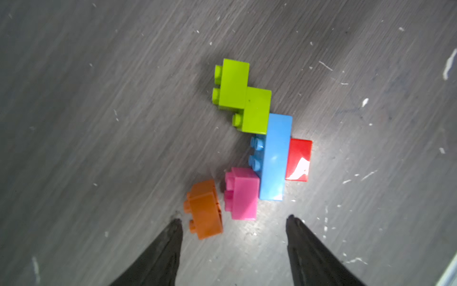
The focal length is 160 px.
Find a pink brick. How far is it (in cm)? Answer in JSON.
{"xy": [243, 193], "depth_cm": 12.0}
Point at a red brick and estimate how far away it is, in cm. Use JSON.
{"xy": [299, 160], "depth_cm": 12.7}
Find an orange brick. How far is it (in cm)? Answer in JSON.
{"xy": [204, 209], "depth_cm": 11.6}
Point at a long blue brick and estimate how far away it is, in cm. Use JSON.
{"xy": [274, 158], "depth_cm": 12.1}
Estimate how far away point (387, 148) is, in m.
0.171
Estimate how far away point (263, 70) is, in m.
0.148
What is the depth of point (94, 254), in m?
0.138
